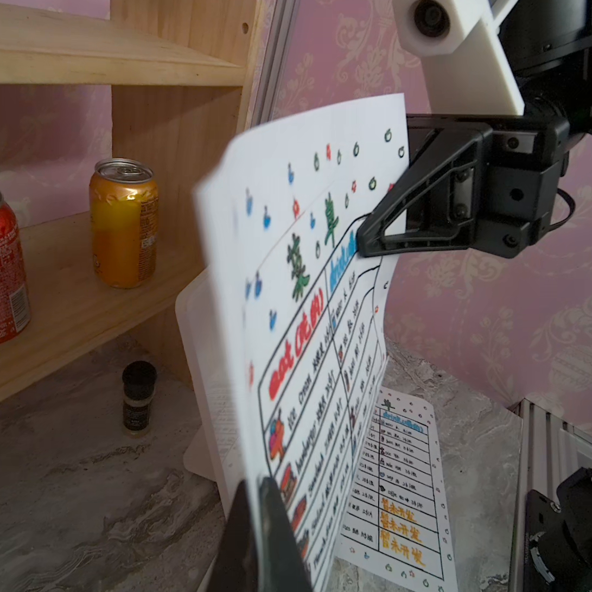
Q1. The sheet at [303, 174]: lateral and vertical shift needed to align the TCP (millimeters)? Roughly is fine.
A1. I'd say 16 mm right and 63 mm up.

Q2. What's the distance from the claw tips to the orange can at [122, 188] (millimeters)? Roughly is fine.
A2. The gap is 301 mm.

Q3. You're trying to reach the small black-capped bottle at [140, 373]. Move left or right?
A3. I'd say left.

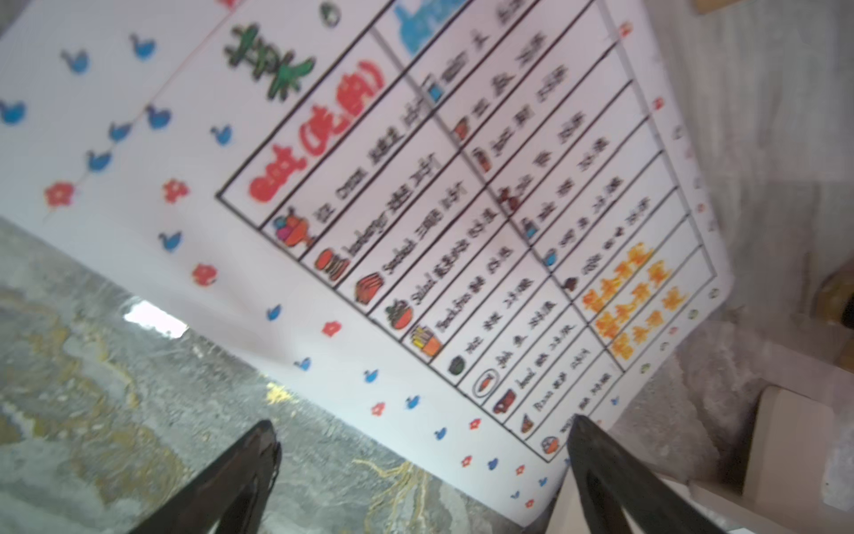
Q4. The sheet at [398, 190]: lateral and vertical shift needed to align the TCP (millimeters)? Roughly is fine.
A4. I'd say 10 mm left and 60 mm up.

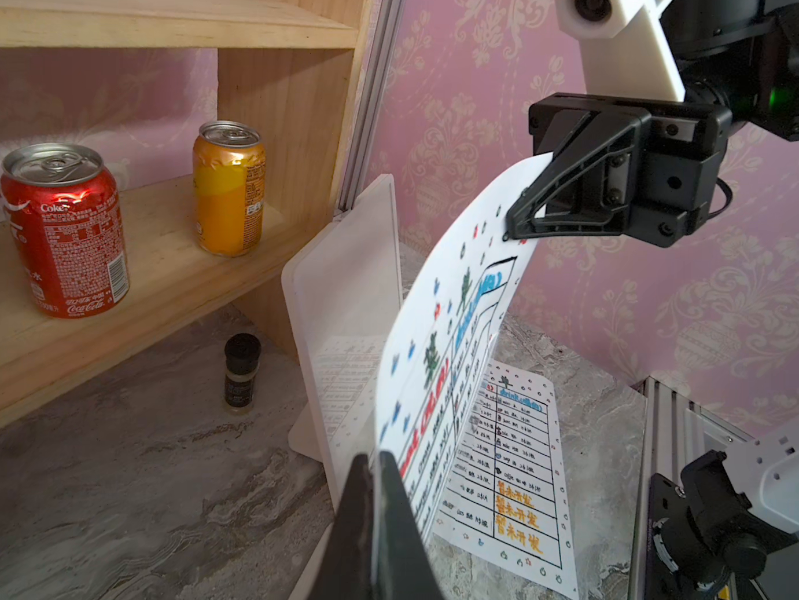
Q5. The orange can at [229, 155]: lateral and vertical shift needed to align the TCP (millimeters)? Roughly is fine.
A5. I'd say 125 mm left and 3 mm up.

